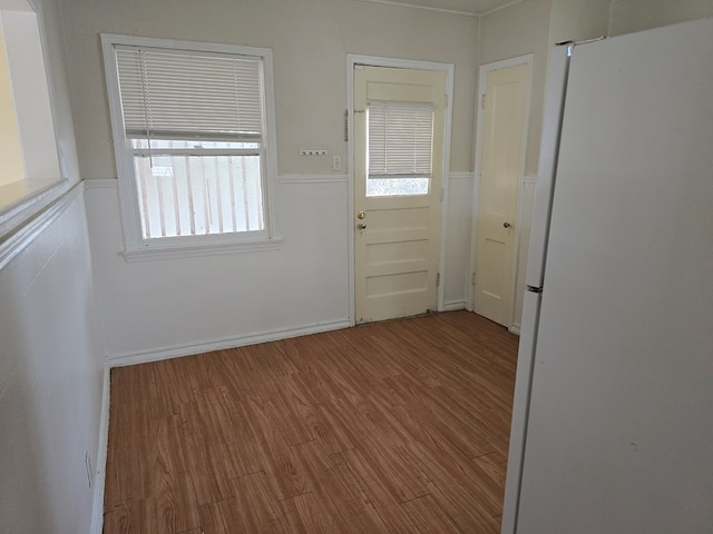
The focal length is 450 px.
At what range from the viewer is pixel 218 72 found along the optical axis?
3.21 m

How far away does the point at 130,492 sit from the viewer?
6.84ft

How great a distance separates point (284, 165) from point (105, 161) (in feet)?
4.08

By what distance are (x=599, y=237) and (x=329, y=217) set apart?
9.27 ft

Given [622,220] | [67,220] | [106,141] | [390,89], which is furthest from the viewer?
[390,89]

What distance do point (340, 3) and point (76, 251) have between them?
2.67 meters

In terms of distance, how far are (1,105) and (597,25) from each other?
2.70m

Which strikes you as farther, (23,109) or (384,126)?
(384,126)

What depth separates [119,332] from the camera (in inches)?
129

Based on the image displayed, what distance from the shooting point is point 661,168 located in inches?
38.7

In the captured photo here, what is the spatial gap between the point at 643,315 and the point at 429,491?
4.72ft

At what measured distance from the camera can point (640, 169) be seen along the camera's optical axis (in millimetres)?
1024

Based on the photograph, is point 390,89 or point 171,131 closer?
point 171,131

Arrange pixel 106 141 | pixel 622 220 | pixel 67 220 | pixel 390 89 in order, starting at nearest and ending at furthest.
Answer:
pixel 622 220
pixel 67 220
pixel 106 141
pixel 390 89

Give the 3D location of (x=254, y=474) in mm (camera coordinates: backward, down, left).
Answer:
(-2209, 1019, 500)

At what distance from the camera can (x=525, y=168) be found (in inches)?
145

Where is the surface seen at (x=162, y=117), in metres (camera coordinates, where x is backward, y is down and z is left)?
(-3.13, -1.04, 1.35)

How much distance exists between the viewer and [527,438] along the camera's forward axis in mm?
1416

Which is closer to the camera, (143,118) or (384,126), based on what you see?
(143,118)

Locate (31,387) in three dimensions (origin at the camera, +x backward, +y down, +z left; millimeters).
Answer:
(-1042, 280, 751)

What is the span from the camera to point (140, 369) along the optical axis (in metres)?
3.26

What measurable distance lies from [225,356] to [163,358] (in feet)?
1.50

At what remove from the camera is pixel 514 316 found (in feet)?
12.9
